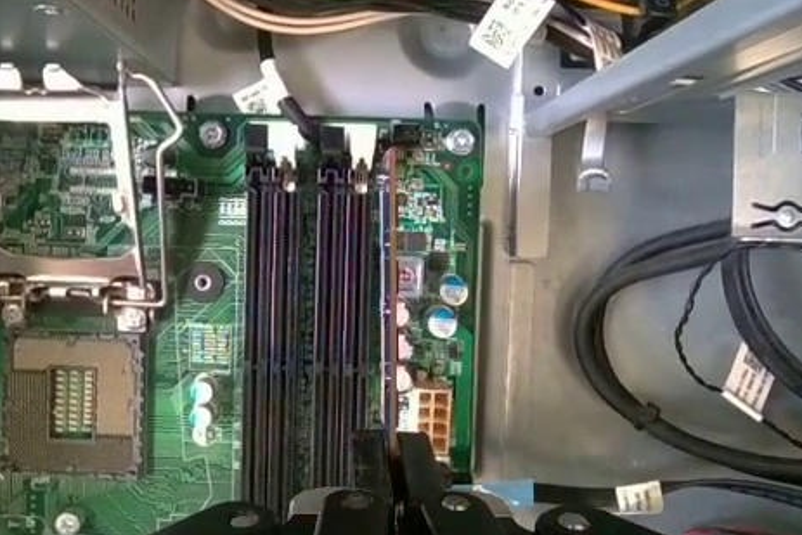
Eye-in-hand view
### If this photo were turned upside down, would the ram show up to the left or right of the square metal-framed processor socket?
left

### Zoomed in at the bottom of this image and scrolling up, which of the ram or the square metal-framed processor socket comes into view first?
the square metal-framed processor socket

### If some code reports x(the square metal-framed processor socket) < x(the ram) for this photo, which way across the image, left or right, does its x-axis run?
right

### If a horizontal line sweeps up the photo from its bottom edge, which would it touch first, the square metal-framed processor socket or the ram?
the square metal-framed processor socket

